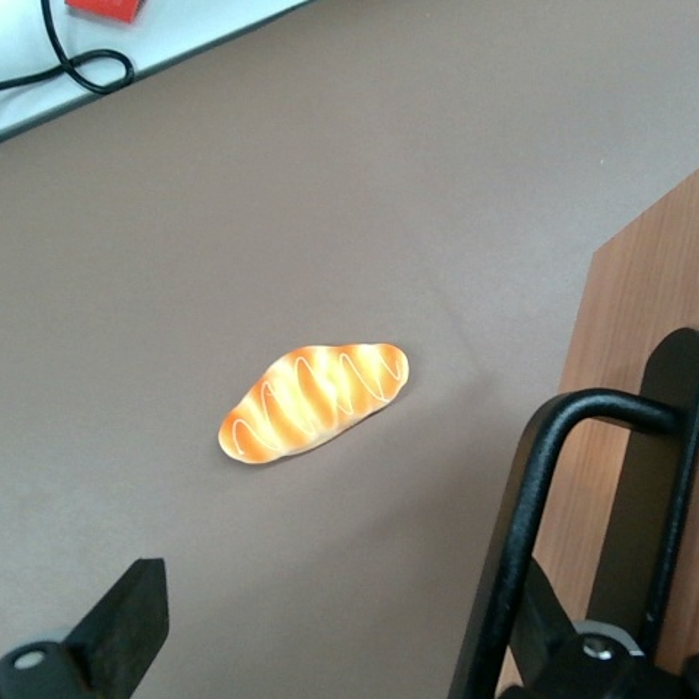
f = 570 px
<question>If I'm looking through this camera, how far away is the handle at x=586, y=497? Give it in cm. Just the number.</question>
<answer>18.0</answer>
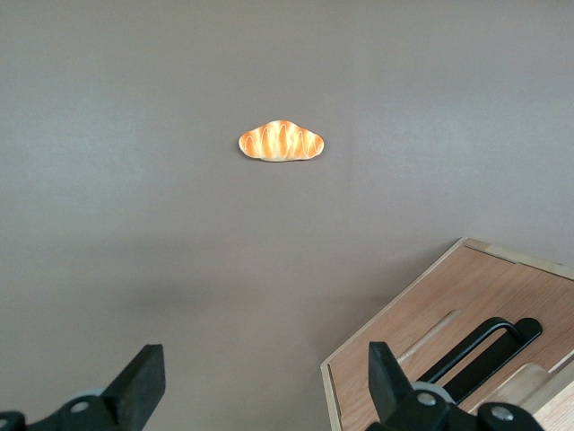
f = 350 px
<question>If I'm looking through this camera, how far away is the black handle at x=498, y=356? Give it in cm. Just the number.</question>
<answer>35.9</answer>
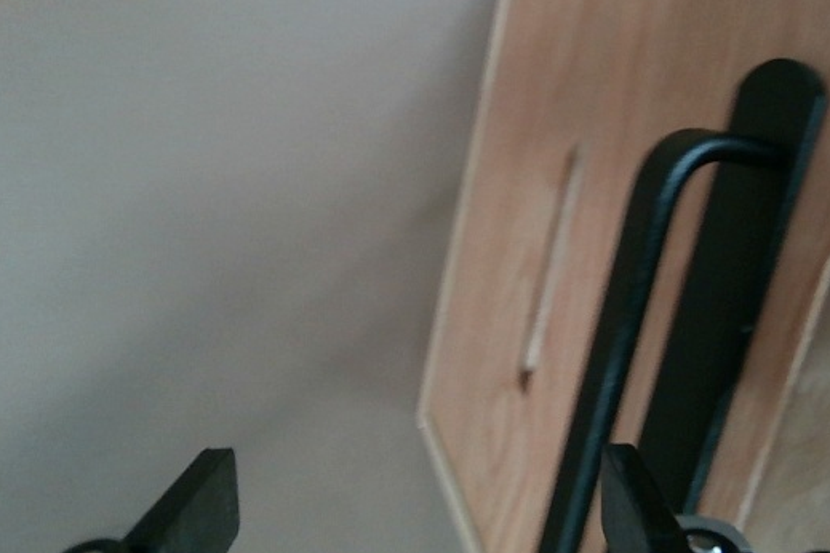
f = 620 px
<question>If I'm looking through this camera, how far away is the slim groove at x=552, y=258? Give it in cm. Just the number.</question>
<answer>26.0</answer>
